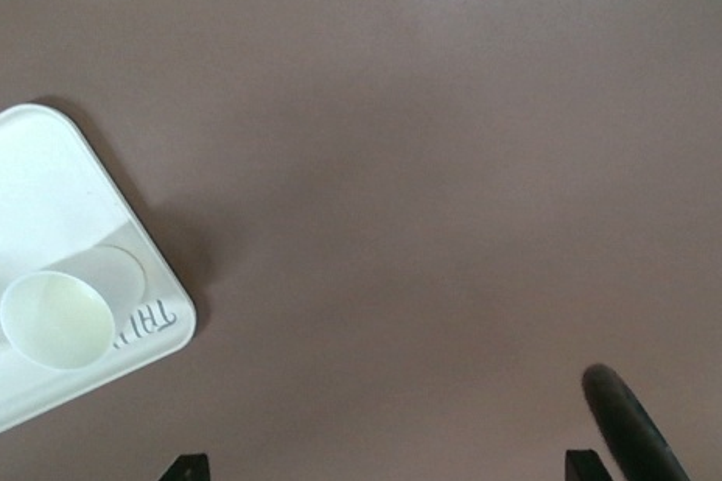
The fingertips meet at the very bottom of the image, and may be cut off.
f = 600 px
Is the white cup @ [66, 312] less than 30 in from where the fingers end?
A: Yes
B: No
A
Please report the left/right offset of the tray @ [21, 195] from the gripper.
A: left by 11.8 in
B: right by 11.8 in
A
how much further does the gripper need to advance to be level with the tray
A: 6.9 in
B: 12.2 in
B
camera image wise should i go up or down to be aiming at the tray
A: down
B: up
B
